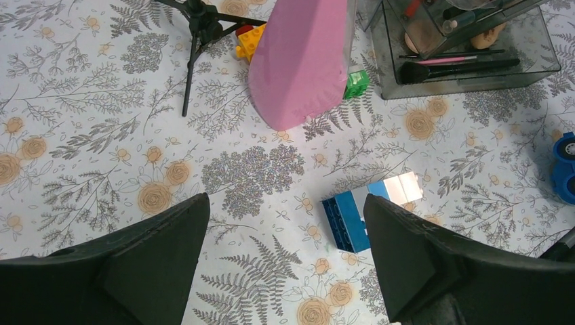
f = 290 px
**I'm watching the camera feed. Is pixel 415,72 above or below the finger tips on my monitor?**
Pixel 415,72 appears above the finger tips in the photo.

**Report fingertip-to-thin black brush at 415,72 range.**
The gap is 0.351 meters.

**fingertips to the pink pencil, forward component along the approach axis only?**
Roughly 0.310 meters.

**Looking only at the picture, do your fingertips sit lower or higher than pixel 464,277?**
In the picture, the fingertips appear higher than pixel 464,277.

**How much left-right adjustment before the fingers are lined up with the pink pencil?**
Close to 0.253 meters to the right.

